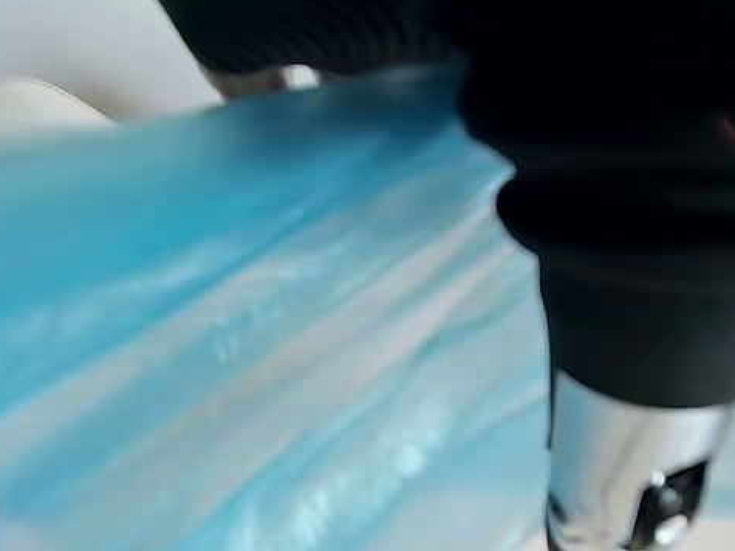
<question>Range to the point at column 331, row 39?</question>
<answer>approximately 7.3 centimeters</answer>
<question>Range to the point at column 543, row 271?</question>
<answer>approximately 6.4 centimeters</answer>
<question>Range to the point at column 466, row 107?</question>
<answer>approximately 7.1 centimeters</answer>
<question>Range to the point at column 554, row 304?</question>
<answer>approximately 6.8 centimeters</answer>
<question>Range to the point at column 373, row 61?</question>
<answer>approximately 7.3 centimeters</answer>
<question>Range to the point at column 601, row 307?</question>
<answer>approximately 5.9 centimeters</answer>
